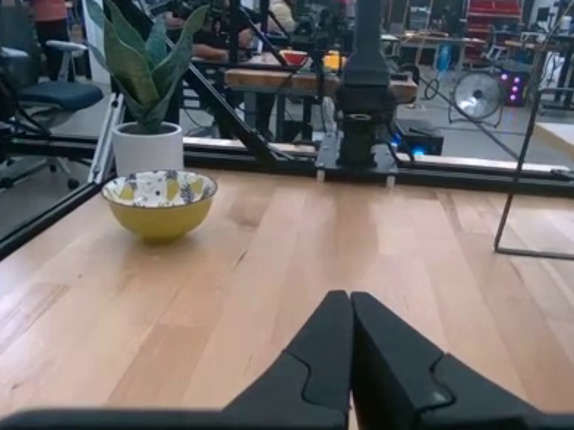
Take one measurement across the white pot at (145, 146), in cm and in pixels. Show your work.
Actual size ≈ 9.6 cm
Edges: (113, 150), (183, 143)
Size in the image = √((183 - 113)² + (150 - 143)²) = 70 px
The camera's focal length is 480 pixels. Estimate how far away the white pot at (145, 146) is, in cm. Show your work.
Distance from the camera = focal length · actual size / size in the image = 480 · 9.6 / 70 = 65.8 cm
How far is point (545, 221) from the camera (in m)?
0.66
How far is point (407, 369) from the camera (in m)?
0.07
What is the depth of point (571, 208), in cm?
70.2
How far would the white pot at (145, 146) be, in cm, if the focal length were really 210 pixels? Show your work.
Distance from the camera = focal length · actual size / size in the image = 210 · 9.6 / 70 = 28.8 cm
